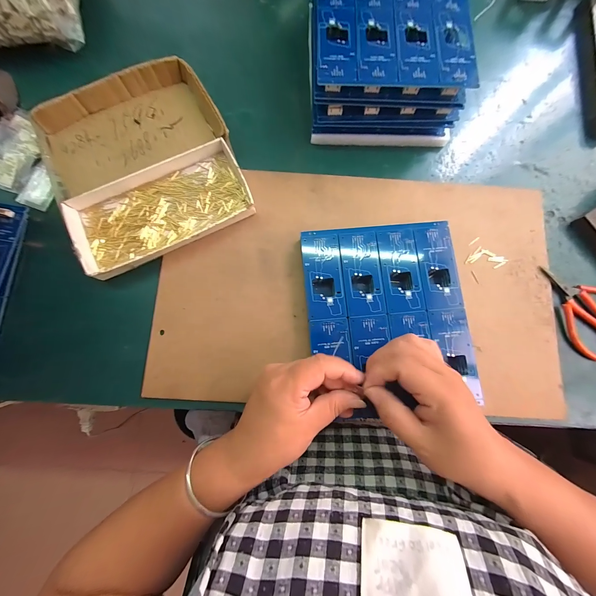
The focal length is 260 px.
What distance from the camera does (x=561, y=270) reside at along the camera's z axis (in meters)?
0.296

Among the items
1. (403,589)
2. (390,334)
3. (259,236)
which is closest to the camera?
(403,589)

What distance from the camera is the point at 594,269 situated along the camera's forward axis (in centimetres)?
29.7

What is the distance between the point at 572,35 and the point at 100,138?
2.109ft

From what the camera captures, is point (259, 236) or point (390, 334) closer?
point (390, 334)

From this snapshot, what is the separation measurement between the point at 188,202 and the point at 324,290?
0.611 feet

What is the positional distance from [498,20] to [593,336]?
438 mm

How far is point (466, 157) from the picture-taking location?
12.50 inches

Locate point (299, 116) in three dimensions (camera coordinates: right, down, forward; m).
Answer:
(0.002, -0.229, 0.322)

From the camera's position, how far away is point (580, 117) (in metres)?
0.328

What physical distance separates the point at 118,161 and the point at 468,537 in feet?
1.521

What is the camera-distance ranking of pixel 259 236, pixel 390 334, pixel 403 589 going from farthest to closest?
pixel 259 236
pixel 390 334
pixel 403 589

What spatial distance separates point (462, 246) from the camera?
30.0cm

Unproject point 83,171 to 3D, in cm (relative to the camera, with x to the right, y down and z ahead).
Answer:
(-24.9, -14.7, 29.6)

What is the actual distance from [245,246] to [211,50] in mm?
304

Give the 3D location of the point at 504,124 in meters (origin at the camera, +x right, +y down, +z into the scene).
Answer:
(0.264, -0.223, 0.327)

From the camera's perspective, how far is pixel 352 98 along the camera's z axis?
276mm

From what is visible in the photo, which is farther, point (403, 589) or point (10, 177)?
point (10, 177)

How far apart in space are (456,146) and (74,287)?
54.3 centimetres

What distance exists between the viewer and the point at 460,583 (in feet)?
0.463

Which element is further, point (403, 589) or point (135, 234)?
point (135, 234)

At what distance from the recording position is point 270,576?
148 mm

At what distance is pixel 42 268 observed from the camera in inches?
12.22
